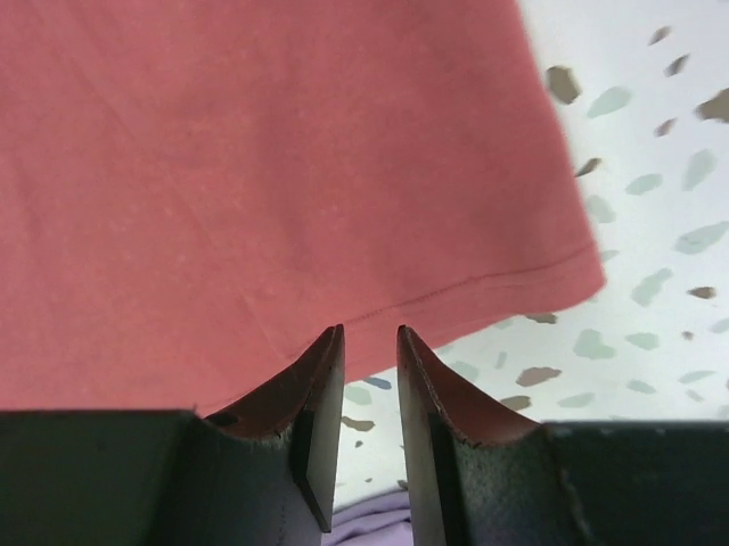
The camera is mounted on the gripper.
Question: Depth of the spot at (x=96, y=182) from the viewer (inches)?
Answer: 6.8 in

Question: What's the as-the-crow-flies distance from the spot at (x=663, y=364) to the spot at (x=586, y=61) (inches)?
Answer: 5.7 in

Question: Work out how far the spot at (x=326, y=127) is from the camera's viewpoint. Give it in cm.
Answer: 15.7 cm

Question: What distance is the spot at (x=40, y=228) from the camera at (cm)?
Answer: 18.5 cm

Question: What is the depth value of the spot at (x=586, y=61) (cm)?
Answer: 14.2 cm

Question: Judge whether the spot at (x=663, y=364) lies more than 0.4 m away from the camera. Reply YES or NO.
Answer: NO

